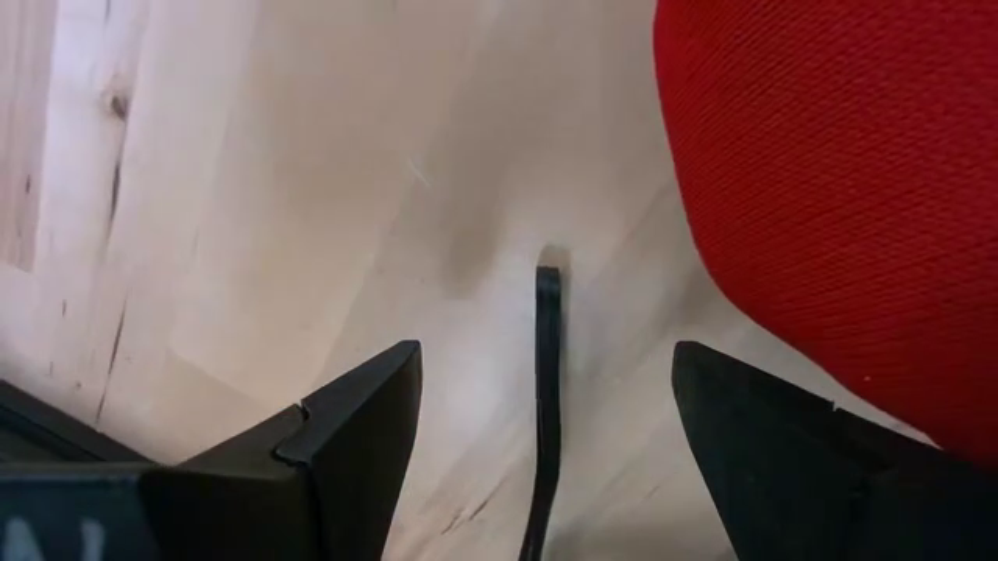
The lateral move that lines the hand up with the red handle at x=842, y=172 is twenty-nine millimetres right.
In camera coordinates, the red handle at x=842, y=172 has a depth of fifty-seven millimetres.
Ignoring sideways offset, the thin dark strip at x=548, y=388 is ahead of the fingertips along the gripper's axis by fifteen millimetres.
